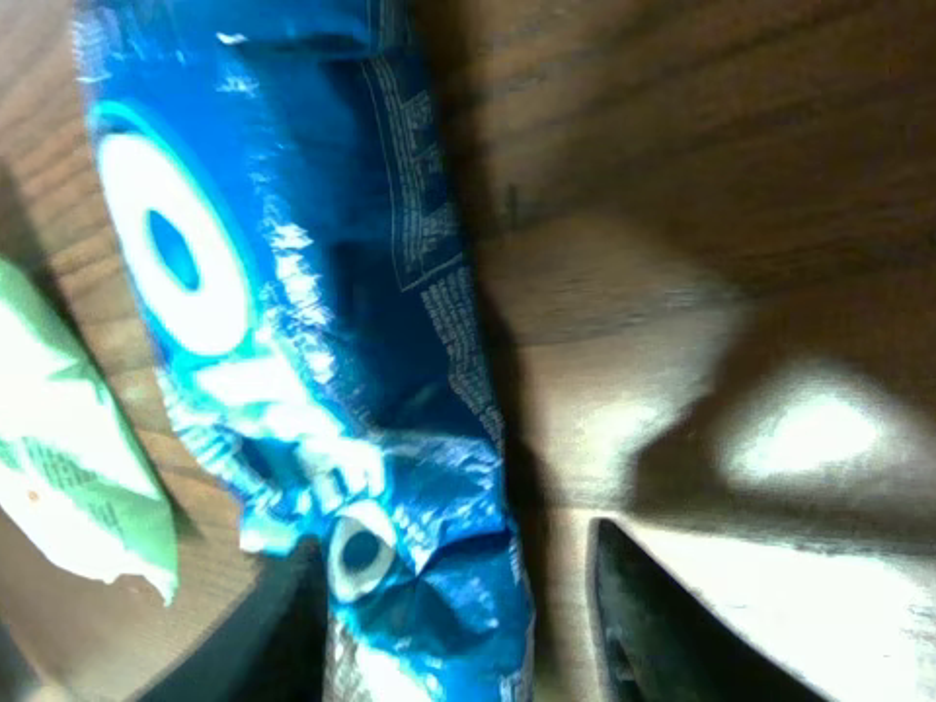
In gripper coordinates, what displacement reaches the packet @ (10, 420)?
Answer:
Move the gripper 13.2 centimetres left, 2.8 centimetres down and 9.2 centimetres forward.
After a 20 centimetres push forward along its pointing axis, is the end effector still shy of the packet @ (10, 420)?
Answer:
no
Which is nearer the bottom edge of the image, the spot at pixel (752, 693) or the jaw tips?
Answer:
The spot at pixel (752, 693) is closer to the bottom edge than the jaw tips.
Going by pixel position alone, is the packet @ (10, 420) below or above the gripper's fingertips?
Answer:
In the image, the packet @ (10, 420) is above the gripper's fingertips.
